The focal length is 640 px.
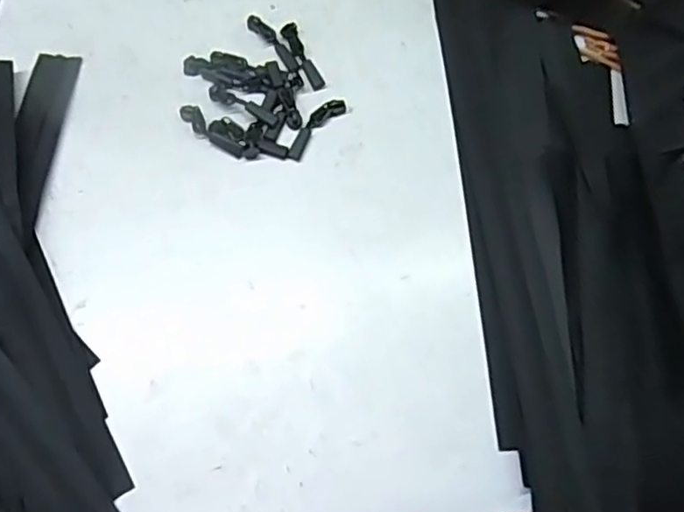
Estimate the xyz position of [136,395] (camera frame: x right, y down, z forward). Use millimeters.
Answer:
(-118, 79, 363)

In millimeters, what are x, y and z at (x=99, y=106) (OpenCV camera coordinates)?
(-169, -104, 427)

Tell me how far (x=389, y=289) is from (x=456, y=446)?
0.325 feet

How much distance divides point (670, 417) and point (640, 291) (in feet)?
0.246

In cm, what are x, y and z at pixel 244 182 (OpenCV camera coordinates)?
(-6.5, -4.9, 41.7)

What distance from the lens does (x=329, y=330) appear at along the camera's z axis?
39.1 centimetres

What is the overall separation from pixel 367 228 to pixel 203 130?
0.129 m

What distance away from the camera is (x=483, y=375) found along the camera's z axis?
0.389 meters

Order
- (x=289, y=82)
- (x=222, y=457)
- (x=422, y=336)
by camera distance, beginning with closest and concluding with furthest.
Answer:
(x=222, y=457)
(x=422, y=336)
(x=289, y=82)

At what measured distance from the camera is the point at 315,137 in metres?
0.435

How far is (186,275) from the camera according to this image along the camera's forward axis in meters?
0.394

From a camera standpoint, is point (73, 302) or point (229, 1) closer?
point (73, 302)

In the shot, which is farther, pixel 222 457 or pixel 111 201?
pixel 111 201

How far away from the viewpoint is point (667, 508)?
1.210ft

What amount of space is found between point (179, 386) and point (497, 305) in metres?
0.197

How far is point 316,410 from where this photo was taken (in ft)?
1.225

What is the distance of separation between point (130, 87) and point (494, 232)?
268 mm

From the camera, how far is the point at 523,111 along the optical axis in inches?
17.46

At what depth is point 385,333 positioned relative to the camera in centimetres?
39.6

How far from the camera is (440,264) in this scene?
0.413 metres

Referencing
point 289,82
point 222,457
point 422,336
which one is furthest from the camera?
point 289,82

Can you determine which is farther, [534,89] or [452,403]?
[534,89]

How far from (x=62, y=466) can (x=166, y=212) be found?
161 millimetres
